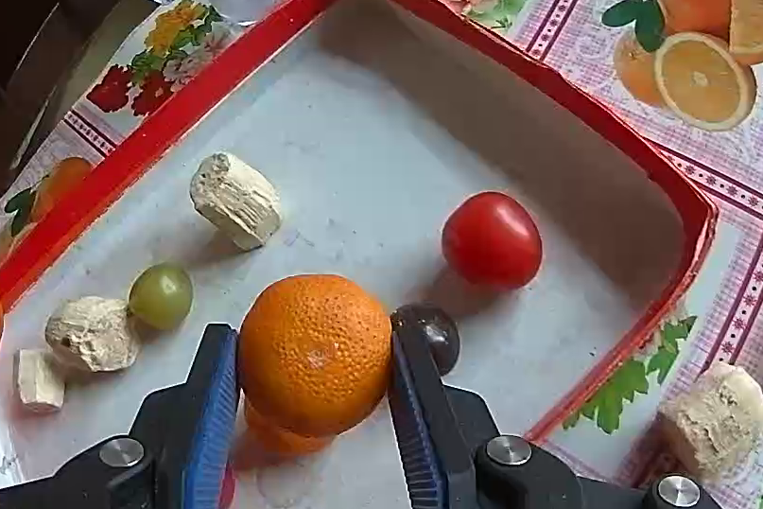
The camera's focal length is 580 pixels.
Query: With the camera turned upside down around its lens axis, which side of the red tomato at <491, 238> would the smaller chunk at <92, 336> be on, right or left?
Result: right
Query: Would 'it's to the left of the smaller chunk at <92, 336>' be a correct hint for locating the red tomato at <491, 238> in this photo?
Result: no
